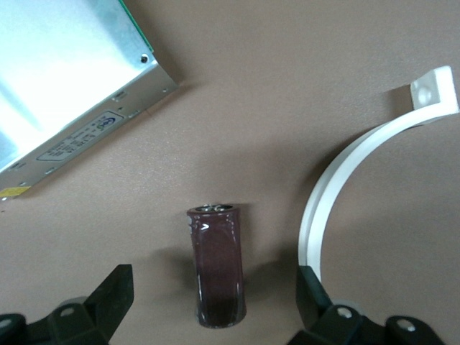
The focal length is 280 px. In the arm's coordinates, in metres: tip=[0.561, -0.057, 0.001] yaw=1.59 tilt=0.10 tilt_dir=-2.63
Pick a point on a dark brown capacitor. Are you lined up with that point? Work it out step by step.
Dark brown capacitor: at (217, 269)
Going straight down, the gripper lands at: (214, 280)
Error right in the picture ≈ 0.004 m
Error up in the picture ≈ 0.013 m
Picture right, in the arm's axes = (cos(yaw), sin(yaw)) = (cos(1.59), sin(1.59)) = (-0.019, 1.000)
Picture up, in the arm's axes = (-sin(yaw), cos(yaw)) = (-1.000, -0.019)
Move = error right · picture right + error up · picture up = 0.004 · (-0.019, 1.000) + 0.013 · (-1.000, -0.019) = (-0.013, 0.004) m
New position = tip + move = (0.561, -0.057) + (-0.013, 0.004) = (0.548, -0.053) m
Length of the move = √((-0.013)² + 0.004²) = 0.014 m
Lined up (within 0.02 m)? 0.014 < 0.02, so yes
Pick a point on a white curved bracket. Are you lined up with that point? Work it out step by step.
White curved bracket: at (332, 181)
Going straight down, the gripper lands at: (214, 280)
Error right in the picture ≈ 0.064 m
Error up in the picture ≈ 0.059 m
Picture right, in the arm's axes = (cos(yaw), sin(yaw)) = (cos(1.59), sin(1.59)) = (-0.019, 1.000)
Picture up, in the arm's axes = (-sin(yaw), cos(yaw)) = (-1.000, -0.019)
Move = error right · picture right + error up · picture up = 0.064 · (-0.019, 1.000) + 0.059 · (-1.000, -0.019) = (-0.060, 0.063) m
New position = tip + move = (0.561, -0.057) + (-0.060, 0.063) = (0.501, 0.006) m
Length of the move = √((-0.060)² + 0.063²) = 0.087 m
Lined up (within 0.02 m)? 0.087 ≥ 0.02, so no
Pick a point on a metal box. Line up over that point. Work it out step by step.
Metal box: at (65, 94)
Going straight down, the gripper lands at: (214, 280)
Error right in the picture ≈ -0.067 m
Error up in the picture ≈ 0.103 m
Picture right, in the arm's axes = (cos(yaw), sin(yaw)) = (cos(1.59), sin(1.59)) = (-0.019, 1.000)
Picture up, in the arm's axes = (-sin(yaw), cos(yaw)) = (-1.000, -0.019)
Move = error right · picture right + error up · picture up = -0.067 · (-0.019, 1.000) + 0.103 · (-1.000, -0.019) = (-0.102, -0.069) m
New position = tip + move = (0.561, -0.057) + (-0.102, -0.069) = (0.459, -0.126) m
Length of the move = √((-0.102)² + (-0.069)²) = 0.123 m
Lined up to begin with (within 0.02 m)? 0.123 ≥ 0.02, so no
